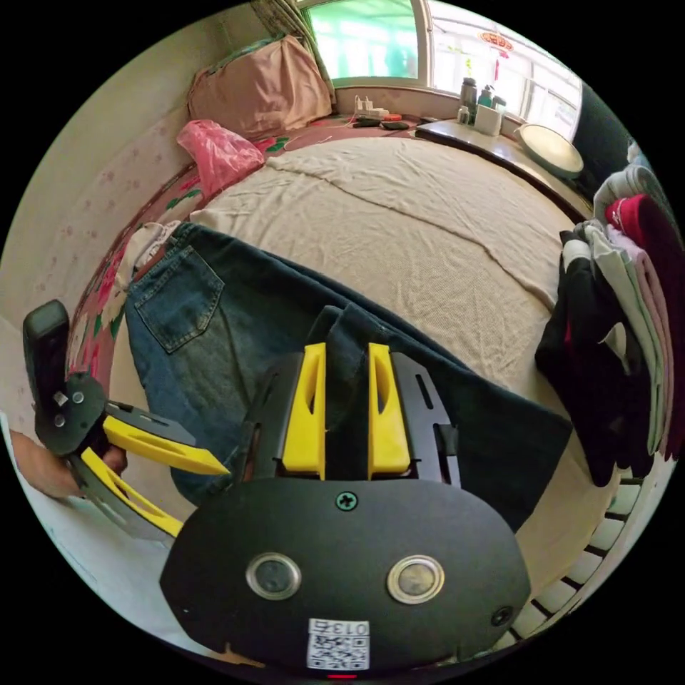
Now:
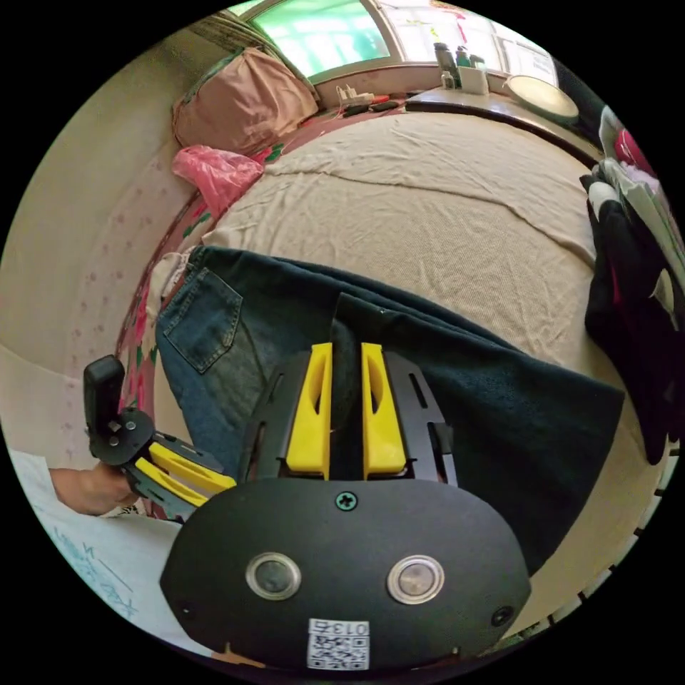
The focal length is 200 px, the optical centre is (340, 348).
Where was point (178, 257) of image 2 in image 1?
[159, 228]
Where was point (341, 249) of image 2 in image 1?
[329, 257]
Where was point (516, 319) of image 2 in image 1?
[474, 345]
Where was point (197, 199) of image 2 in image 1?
[188, 172]
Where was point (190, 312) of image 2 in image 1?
[166, 288]
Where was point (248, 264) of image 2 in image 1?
[236, 252]
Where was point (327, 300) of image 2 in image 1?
[311, 303]
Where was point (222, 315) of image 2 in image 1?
[200, 298]
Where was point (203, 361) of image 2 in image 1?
[172, 340]
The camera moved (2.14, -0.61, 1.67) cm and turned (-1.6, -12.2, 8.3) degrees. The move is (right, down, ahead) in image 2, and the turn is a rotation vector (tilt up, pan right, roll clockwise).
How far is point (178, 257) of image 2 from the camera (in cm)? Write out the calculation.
In image 1: (159, 228)
Lens distortion: too large to triangulate
Depth by eye ≈ 52.4 cm
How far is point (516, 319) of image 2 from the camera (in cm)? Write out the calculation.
In image 1: (474, 345)
Lens distortion: too large to triangulate
Depth by eye ≈ 16.3 cm
